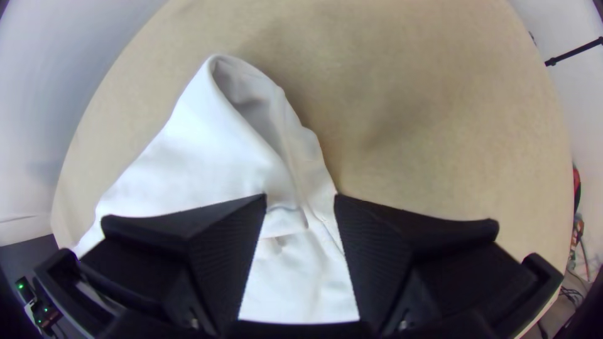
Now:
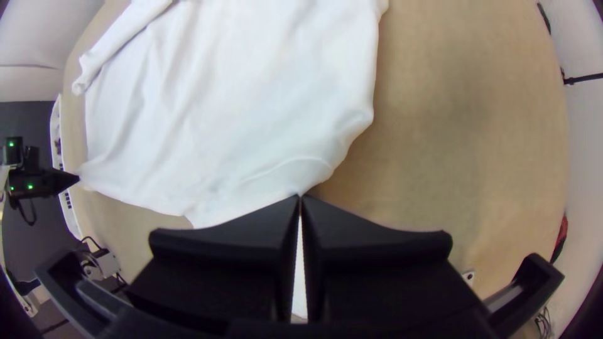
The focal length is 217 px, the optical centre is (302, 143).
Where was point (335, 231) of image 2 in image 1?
on the gripper
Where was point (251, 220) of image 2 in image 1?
on the gripper
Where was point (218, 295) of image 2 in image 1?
on the gripper
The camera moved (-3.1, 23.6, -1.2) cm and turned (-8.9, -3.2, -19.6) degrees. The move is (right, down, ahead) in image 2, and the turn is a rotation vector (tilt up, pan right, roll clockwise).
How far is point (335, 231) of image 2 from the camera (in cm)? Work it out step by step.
In image 1: it moves with the camera, so can't triangulate
Depth by eye ≈ 5.3 cm
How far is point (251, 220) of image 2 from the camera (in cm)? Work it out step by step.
In image 1: it moves with the camera, so can't triangulate
Depth by eye ≈ 6.5 cm
